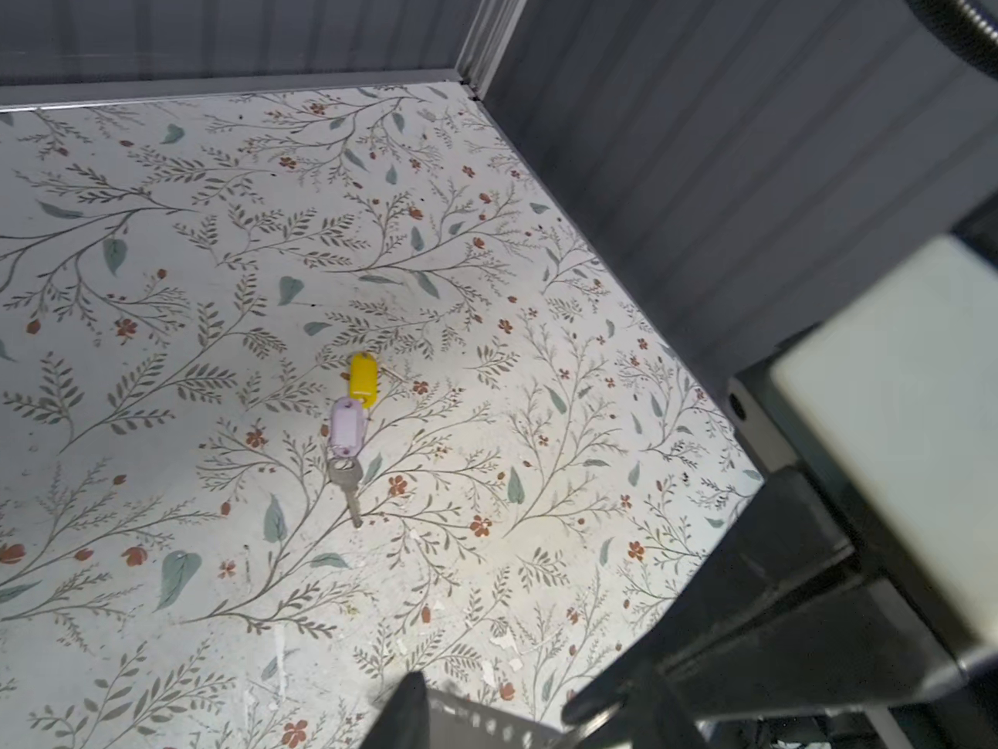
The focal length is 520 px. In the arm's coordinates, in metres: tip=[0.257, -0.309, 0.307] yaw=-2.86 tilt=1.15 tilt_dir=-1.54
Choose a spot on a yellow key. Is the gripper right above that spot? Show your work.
Yellow key: pixel (367, 368)
Where the gripper would land: (529, 692)
Offset right in the image ~ -0.006 m
Offset up in the image ~ 0.259 m
Image right, in the arm's axes = (cos(yaw), sin(yaw)) = (cos(-2.86), sin(-2.86)) = (-0.961, -0.278)
Image up, in the arm's axes = (-sin(yaw), cos(yaw)) = (0.278, -0.961)
Move = offset right * image right + offset up * image up = -0.006 * (-0.961, -0.278) + 0.259 * (0.278, -0.961) = (0.078, -0.247) m
Target = tip + move = (0.257, -0.309) + (0.078, -0.247) = (0.335, -0.556) m
Length of the move = sqrt(0.078**2 + (-0.247)**2) = 0.259 m
Lined up (within 0.02 m)? 0.259 >= 0.02, so no
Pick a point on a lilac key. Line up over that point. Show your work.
Lilac key: pixel (351, 420)
Where the gripper would land: (529, 692)
Offset right in the image ~ -0.010 m
Offset up in the image ~ 0.211 m
Image right, in the arm's axes = (cos(yaw), sin(yaw)) = (cos(-2.86), sin(-2.86)) = (-0.961, -0.278)
Image up, in the arm's axes = (-sin(yaw), cos(yaw)) = (0.278, -0.961)
Move = offset right * image right + offset up * image up = -0.010 * (-0.961, -0.278) + 0.211 * (0.278, -0.961) = (0.068, -0.200) m
Target = tip + move = (0.257, -0.309) + (0.068, -0.200) = (0.325, -0.509) m
Length of the move = sqrt(0.068**2 + (-0.200)**2) = 0.211 m
Lined up already (within 0.02 m)? 0.211 >= 0.02, so no
